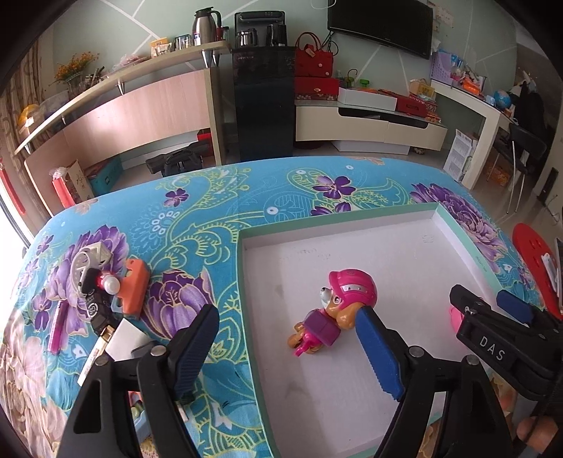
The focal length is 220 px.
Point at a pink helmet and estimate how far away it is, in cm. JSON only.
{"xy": [352, 285], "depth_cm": 13.5}
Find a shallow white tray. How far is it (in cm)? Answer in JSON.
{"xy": [325, 404], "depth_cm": 13.7}
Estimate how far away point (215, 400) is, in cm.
13.9
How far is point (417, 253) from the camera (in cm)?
23.5
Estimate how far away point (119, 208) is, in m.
0.296
